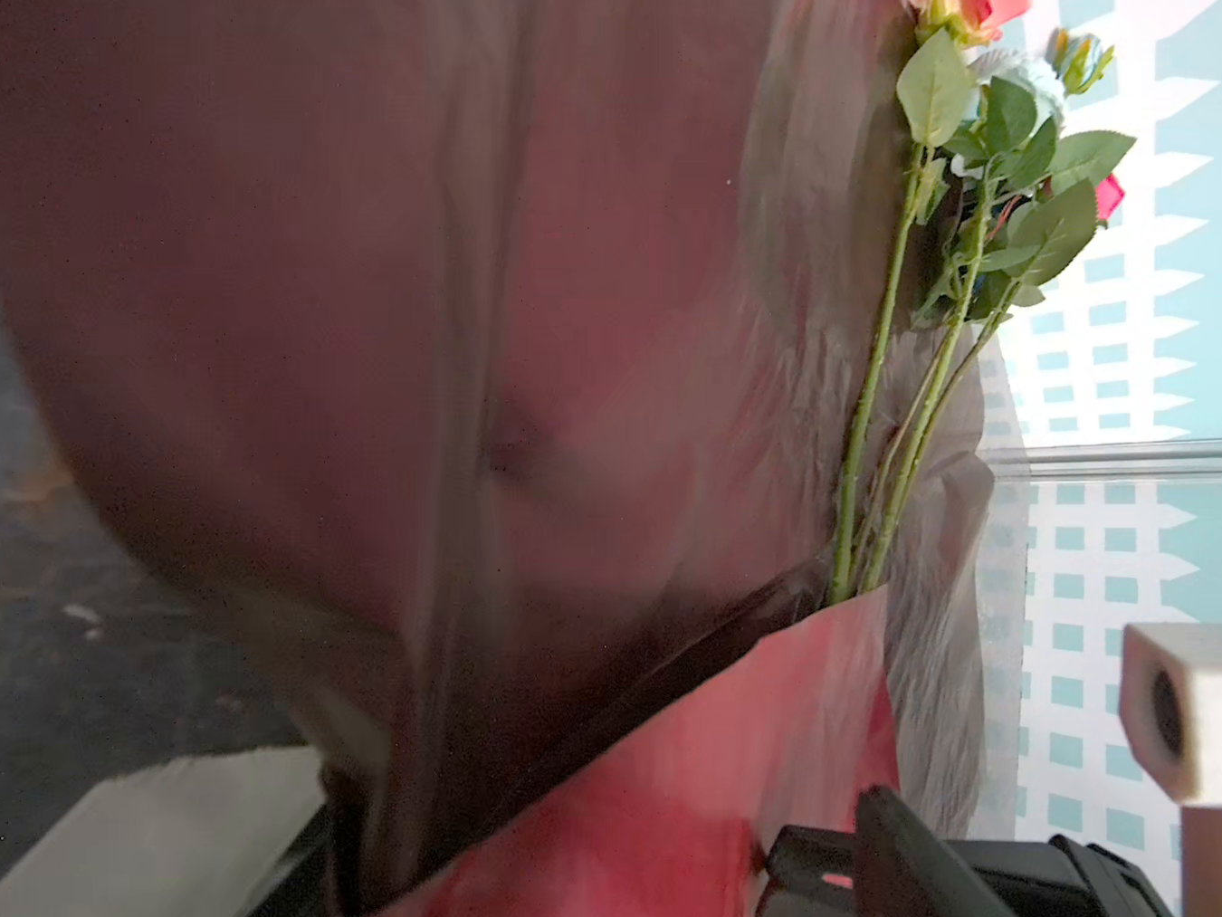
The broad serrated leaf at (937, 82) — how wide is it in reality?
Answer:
The real width of the broad serrated leaf at (937, 82) is roughly 4.3 cm.
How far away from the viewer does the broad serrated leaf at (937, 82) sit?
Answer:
In camera coordinates, the broad serrated leaf at (937, 82) has a depth of 34.0 cm.
